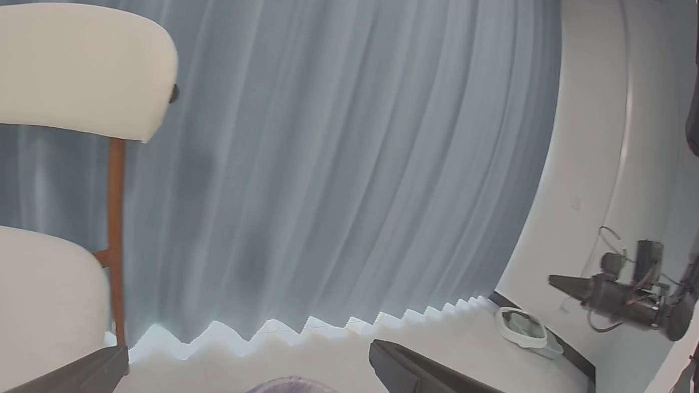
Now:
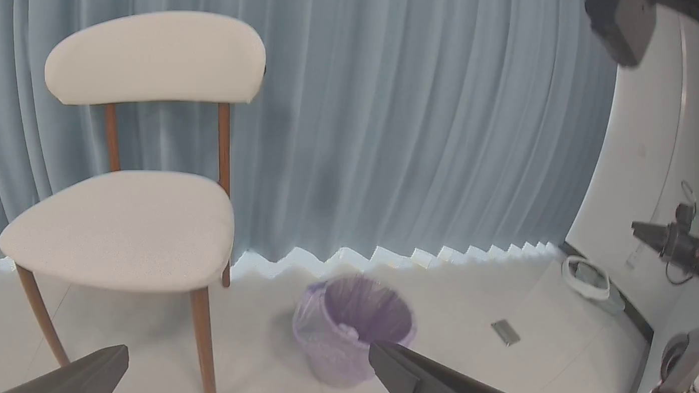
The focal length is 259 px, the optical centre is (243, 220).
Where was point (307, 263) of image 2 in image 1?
[228, 340]
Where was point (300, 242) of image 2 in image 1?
[219, 316]
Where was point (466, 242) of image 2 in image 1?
[403, 305]
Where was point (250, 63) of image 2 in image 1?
[154, 82]
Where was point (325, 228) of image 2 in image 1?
[251, 302]
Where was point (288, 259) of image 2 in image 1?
[204, 337]
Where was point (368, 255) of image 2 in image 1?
[298, 329]
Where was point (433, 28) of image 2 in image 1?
[393, 77]
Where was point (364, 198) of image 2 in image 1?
[297, 264]
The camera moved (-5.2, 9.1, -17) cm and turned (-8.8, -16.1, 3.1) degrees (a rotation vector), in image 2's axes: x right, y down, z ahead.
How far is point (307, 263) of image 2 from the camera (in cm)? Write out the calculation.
In image 1: (228, 340)
Lens distortion: too large to triangulate
Estimated depth: about 101.5 cm
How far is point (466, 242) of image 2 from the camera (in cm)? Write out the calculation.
In image 1: (403, 305)
Lens distortion: too large to triangulate
Estimated depth: about 101.3 cm
